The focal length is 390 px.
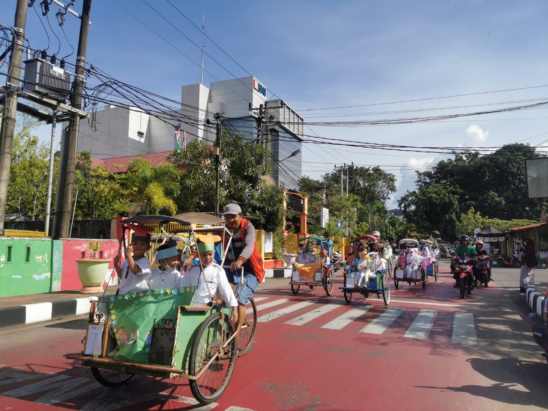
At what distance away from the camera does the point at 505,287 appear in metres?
14.3

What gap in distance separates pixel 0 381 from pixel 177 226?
1050 centimetres

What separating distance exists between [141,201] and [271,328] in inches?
531

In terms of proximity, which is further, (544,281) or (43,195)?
(43,195)

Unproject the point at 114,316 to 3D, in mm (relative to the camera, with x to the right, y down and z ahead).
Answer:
(-1525, 1061, 3736)

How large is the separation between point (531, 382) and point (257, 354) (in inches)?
133

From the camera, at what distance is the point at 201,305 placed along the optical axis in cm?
399

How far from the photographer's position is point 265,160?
2002 cm

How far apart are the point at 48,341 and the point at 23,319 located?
188 cm

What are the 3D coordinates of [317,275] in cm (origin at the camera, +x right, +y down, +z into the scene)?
(131, 207, 1159)

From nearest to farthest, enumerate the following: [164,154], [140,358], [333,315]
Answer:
[140,358]
[333,315]
[164,154]

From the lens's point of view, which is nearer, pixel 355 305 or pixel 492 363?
pixel 492 363

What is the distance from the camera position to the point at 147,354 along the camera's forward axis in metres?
3.56

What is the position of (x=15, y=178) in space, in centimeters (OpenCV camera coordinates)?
(-1476, -153, 2225)

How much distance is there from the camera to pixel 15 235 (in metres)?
11.7

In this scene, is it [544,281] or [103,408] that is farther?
[544,281]

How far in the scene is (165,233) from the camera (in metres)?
4.61

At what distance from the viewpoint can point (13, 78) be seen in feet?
31.6

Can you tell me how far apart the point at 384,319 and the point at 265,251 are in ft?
41.5

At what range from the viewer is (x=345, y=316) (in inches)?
334

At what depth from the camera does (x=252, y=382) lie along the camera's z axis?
4402mm

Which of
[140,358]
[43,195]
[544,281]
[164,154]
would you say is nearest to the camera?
[140,358]

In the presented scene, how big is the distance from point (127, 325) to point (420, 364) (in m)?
3.76
